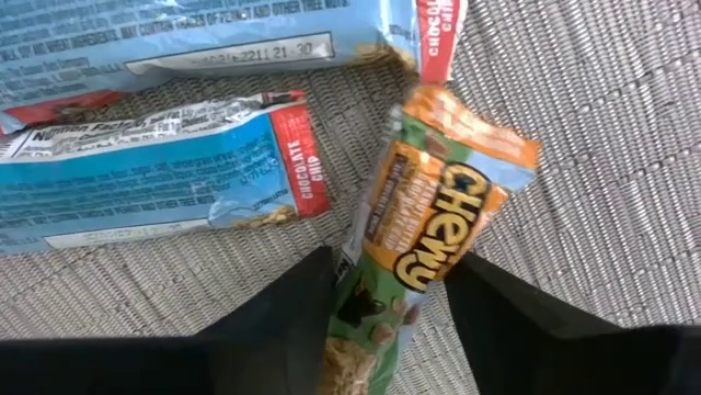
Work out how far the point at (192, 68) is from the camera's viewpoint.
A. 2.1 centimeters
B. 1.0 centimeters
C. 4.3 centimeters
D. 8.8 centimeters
D
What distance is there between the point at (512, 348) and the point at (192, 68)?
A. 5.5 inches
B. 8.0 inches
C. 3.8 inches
C
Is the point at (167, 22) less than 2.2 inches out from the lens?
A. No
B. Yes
A
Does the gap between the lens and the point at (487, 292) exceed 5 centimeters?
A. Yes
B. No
A
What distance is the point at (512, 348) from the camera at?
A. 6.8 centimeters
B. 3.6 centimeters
A
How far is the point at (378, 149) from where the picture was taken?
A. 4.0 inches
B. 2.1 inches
A
